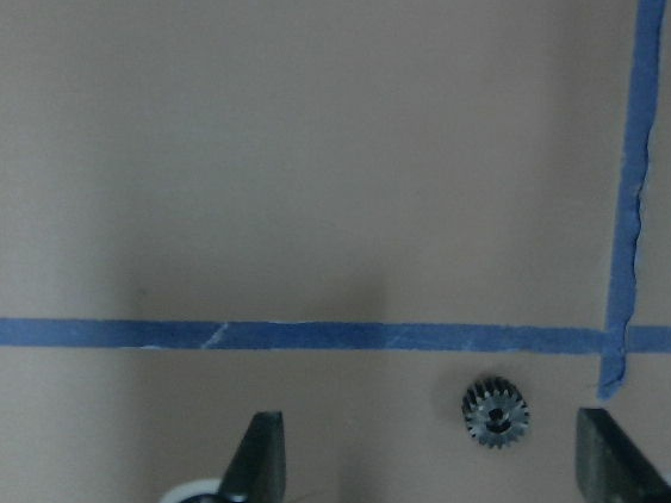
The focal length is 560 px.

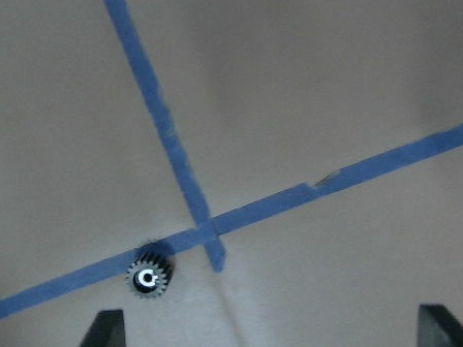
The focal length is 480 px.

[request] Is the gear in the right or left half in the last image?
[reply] Left.
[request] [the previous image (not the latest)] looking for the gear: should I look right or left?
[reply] Right.
